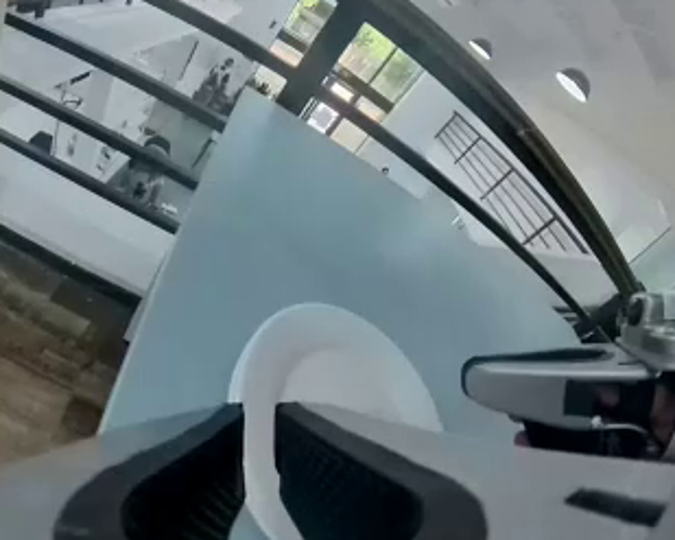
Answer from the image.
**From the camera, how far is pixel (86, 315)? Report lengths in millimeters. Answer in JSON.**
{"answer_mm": 736}

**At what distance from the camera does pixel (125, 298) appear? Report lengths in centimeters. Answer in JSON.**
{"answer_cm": 81.5}

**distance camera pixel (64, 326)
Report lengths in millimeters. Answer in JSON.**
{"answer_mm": 677}

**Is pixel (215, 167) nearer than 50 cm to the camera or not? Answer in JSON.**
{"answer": true}

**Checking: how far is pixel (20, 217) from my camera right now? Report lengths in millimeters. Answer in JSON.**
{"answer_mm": 645}

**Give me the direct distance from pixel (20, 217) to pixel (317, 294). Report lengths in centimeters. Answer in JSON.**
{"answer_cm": 94.9}

